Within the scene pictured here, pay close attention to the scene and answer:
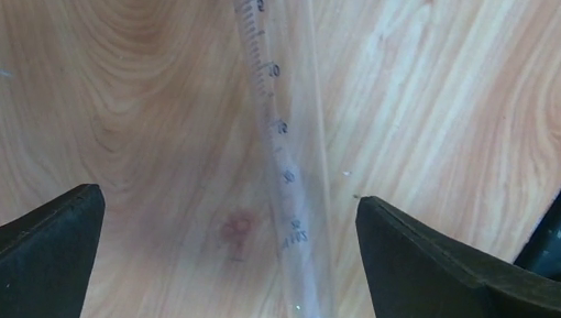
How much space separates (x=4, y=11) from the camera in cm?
13.0

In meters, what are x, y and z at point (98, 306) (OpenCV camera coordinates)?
(-0.074, 0.060, 0.187)

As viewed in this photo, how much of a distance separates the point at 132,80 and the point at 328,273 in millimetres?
106

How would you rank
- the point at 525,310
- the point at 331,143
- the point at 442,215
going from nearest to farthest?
1. the point at 525,310
2. the point at 331,143
3. the point at 442,215

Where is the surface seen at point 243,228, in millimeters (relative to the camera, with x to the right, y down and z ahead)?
(-14, 26, 179)

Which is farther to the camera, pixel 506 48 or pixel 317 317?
pixel 317 317

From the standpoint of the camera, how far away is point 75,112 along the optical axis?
0.148m

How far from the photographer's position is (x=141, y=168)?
16.1 cm

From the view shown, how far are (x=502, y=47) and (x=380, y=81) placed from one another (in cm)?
4.0

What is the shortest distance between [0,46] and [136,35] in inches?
1.64

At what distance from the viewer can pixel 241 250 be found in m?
0.184

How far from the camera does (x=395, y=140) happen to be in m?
0.170

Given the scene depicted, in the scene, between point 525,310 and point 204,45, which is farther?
point 204,45

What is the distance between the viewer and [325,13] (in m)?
0.145

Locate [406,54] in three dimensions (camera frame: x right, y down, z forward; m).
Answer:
(0.040, -0.034, 0.156)

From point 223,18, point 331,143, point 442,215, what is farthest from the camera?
point 442,215

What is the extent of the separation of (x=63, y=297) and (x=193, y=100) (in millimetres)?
71

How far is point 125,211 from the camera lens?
0.168 meters

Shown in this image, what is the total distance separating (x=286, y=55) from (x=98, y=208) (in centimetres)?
7.4

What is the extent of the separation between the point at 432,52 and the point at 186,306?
13.4 centimetres

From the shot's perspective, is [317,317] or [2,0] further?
[317,317]

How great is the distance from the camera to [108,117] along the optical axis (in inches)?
5.91

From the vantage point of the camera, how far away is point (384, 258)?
0.126m
